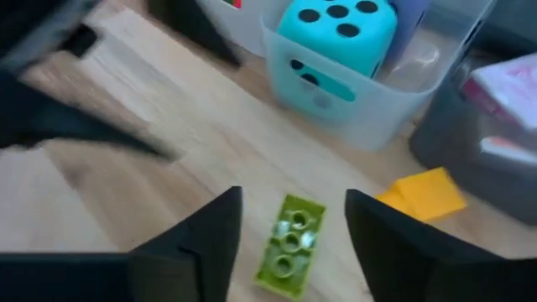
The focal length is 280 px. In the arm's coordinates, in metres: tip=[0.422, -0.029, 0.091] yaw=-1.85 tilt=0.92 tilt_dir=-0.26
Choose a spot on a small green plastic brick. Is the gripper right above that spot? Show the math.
Small green plastic brick: at (290, 244)
Going straight down, the gripper lands at: (289, 248)
Offset right in the image ≈ 0.001 m
Offset up in the image ≈ 0.002 m
Image right, in the arm's axes = (cos(yaw), sin(yaw)) = (cos(-1.85), sin(-1.85)) = (-0.276, -0.961)
Image up, in the arm's axes = (-sin(yaw), cos(yaw)) = (0.961, -0.276)
Move = offset right * image right + offset up * image up = 0.001 * (-0.276, -0.961) + 0.002 * (0.961, -0.276) = (0.002, -0.002) m
Target = tip + move = (0.422, -0.029) + (0.002, -0.002) = (0.424, -0.031) m
Distance to move = sqrt(0.002^2 + (-0.002)^2) = 0.003 m
Lined up (within 0.02 m)? 0.003 < 0.02, so yes
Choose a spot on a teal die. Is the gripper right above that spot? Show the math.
Teal die: at (337, 33)
Going straight down, the gripper lands at: (289, 248)
Offset right in the image ≈ 0.038 m
Offset up in the image ≈ 0.134 m
Image right, in the arm's axes = (cos(yaw), sin(yaw)) = (cos(-1.85), sin(-1.85)) = (-0.276, -0.961)
Image up, in the arm's axes = (-sin(yaw), cos(yaw)) = (0.961, -0.276)
Move = offset right * image right + offset up * image up = 0.038 * (-0.276, -0.961) + 0.134 * (0.961, -0.276) = (0.118, -0.074) m
Target = tip + move = (0.422, -0.029) + (0.118, -0.074) = (0.540, -0.103) m
Distance to move = sqrt(0.118^2 + (-0.074)^2) = 0.139 m
Lined up (within 0.02 m)? 0.139 >= 0.02, so no
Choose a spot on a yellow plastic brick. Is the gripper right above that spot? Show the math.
Yellow plastic brick: at (423, 195)
Going straight down, the gripper lands at: (289, 248)
Offset right in the image ≈ 0.094 m
Offset up in the image ≈ 0.033 m
Image right, in the arm's axes = (cos(yaw), sin(yaw)) = (cos(-1.85), sin(-1.85)) = (-0.276, -0.961)
Image up, in the arm's axes = (-sin(yaw), cos(yaw)) = (0.961, -0.276)
Move = offset right * image right + offset up * image up = 0.094 * (-0.276, -0.961) + 0.033 * (0.961, -0.276) = (0.006, -0.099) m
Target = tip + move = (0.422, -0.029) + (0.006, -0.099) = (0.428, -0.128) m
Distance to move = sqrt(0.006^2 + (-0.099)^2) = 0.099 m
Lined up (within 0.02 m)? 0.099 >= 0.02, so no
